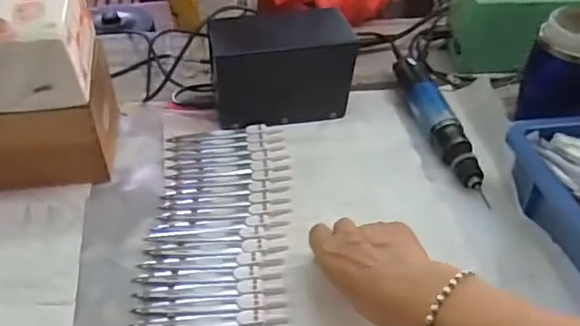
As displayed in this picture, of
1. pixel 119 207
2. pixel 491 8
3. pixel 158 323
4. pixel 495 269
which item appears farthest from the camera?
pixel 491 8

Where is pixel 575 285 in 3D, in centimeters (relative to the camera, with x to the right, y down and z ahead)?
(24.3, 10.4, 47.6)

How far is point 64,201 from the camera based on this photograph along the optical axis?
558 mm

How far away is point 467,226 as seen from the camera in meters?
0.54

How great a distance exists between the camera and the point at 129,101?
72.0 cm

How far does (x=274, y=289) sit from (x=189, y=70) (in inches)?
15.87

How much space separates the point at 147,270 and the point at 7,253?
0.13m

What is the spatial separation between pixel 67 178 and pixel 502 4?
0.55 metres

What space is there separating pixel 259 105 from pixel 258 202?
0.14 metres

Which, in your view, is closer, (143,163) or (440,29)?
(143,163)

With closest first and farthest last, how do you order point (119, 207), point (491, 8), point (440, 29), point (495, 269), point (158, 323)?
point (158, 323) → point (495, 269) → point (119, 207) → point (491, 8) → point (440, 29)

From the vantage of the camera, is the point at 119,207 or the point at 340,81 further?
the point at 340,81

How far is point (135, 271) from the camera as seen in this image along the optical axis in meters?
0.50

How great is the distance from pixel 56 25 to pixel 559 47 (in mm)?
504

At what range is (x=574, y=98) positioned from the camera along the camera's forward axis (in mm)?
642

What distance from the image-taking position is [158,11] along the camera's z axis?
1.08 metres

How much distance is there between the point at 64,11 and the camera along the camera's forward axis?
513 mm

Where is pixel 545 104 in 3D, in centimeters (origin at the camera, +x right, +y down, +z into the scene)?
(29.8, -6.7, 66.3)

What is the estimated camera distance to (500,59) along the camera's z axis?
74.5cm

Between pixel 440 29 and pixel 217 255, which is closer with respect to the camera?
pixel 217 255

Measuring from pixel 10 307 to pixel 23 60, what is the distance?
0.698ft

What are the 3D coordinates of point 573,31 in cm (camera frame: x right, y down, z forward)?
(30.0, -13.8, 60.6)

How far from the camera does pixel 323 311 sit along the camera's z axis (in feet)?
1.55
